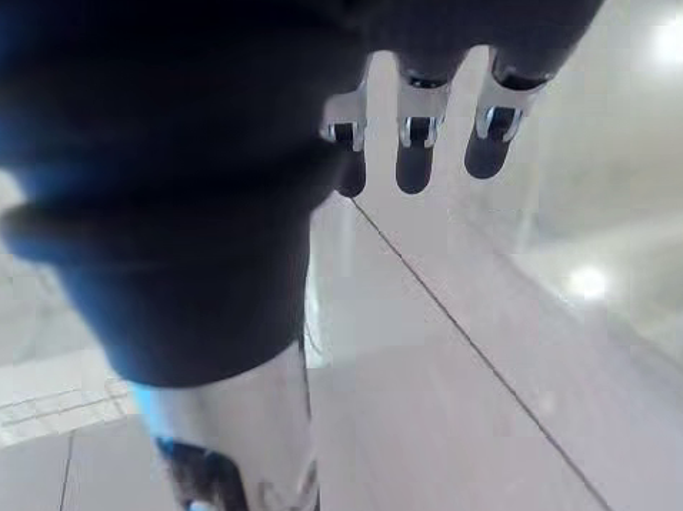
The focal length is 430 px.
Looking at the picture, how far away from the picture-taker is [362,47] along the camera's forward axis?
0.07m

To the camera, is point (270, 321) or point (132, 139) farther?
point (270, 321)

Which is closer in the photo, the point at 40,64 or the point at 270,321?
the point at 40,64

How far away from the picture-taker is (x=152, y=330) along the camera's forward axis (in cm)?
6.0

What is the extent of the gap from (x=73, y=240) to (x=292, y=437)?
50 millimetres

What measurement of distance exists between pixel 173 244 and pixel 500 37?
63 mm

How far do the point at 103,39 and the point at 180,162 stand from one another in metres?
0.01

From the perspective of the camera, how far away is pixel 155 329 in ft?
0.20

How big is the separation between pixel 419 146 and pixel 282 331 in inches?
5.16

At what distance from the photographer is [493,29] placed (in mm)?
72

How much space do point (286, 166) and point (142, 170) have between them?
18 millimetres

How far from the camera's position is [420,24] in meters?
0.07

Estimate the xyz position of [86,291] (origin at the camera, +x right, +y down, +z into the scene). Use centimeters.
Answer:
(-3.4, 0.5, 5.8)

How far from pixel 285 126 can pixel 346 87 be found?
14 millimetres

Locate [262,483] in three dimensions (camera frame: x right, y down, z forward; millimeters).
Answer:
(-14, 42, 76)

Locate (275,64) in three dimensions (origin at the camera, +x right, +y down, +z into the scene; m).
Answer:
(-0.008, -0.022, 0.051)

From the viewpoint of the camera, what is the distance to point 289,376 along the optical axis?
0.07 meters

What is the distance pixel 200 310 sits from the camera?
60 mm

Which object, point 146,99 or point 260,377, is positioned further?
point 260,377

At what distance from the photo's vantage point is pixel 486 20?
0.07 m

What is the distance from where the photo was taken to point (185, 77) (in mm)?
46
